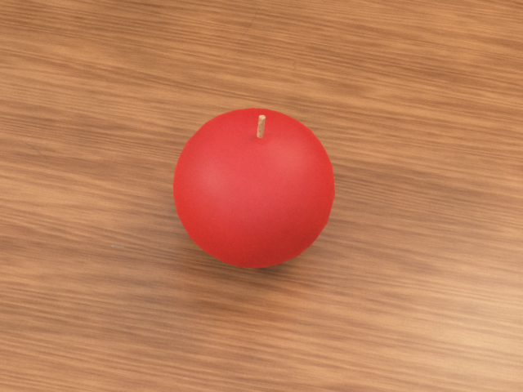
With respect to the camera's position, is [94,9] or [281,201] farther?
[94,9]

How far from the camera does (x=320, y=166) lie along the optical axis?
0.856ft

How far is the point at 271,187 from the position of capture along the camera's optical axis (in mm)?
247

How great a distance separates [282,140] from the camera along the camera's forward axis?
10.07 inches

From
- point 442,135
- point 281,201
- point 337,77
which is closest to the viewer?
point 281,201

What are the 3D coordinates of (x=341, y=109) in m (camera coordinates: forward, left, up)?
(0.364, -0.045, 0.049)

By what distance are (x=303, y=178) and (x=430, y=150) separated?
124 millimetres

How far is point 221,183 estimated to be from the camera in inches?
9.77

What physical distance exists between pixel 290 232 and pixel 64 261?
105mm

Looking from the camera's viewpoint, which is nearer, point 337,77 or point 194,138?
point 194,138

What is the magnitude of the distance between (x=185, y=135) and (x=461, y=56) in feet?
0.61

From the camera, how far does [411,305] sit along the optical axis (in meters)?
0.29

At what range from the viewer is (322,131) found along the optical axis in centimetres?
35.2

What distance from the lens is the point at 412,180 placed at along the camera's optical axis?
33.4 cm

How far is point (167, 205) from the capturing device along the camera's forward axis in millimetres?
311

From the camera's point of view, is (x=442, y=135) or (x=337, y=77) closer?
(x=442, y=135)

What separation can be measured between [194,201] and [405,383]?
0.11 metres

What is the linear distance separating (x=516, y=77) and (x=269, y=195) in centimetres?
22.6

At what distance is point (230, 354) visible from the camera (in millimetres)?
265

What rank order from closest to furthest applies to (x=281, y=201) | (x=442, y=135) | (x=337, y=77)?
(x=281, y=201), (x=442, y=135), (x=337, y=77)

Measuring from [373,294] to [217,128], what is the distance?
103 mm

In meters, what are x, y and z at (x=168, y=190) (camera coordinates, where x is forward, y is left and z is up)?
(0.317, 0.046, 0.003)

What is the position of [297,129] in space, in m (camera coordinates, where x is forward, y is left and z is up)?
(0.265, -0.015, 0.027)
